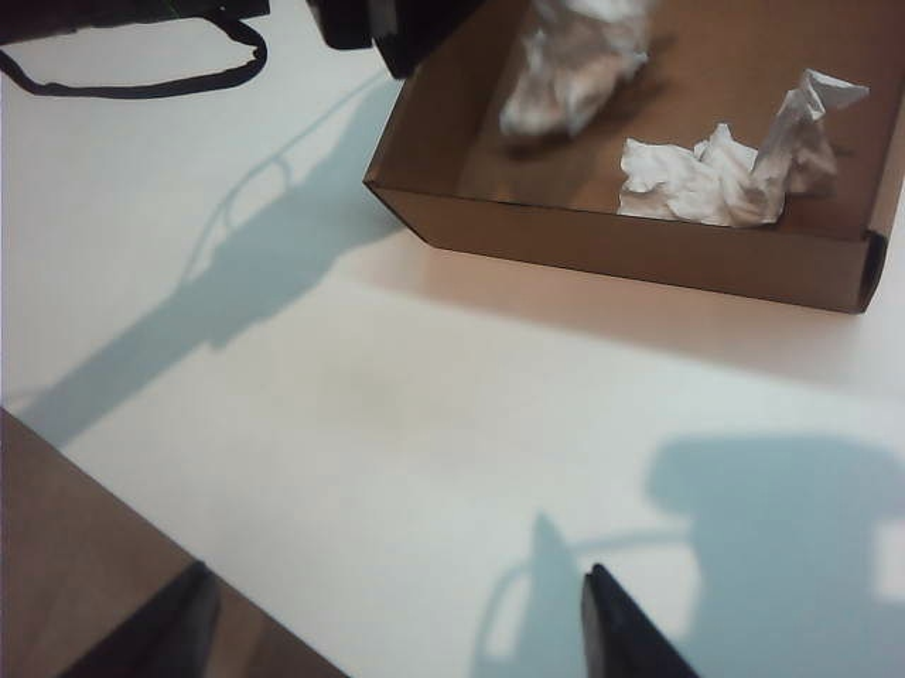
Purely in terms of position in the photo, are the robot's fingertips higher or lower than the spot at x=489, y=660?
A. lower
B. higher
B
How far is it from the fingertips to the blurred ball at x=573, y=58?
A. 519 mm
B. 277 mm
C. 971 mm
B
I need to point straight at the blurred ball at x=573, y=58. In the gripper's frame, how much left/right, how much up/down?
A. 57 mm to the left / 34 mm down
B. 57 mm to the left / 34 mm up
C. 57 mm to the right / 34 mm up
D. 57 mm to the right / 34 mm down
C
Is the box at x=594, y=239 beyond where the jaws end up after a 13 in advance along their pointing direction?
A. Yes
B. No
B
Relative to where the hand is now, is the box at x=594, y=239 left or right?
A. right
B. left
A
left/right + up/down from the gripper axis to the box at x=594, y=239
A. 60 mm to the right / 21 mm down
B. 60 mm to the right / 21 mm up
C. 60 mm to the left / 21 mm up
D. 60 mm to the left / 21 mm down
A
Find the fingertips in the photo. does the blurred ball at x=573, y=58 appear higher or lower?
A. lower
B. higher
B
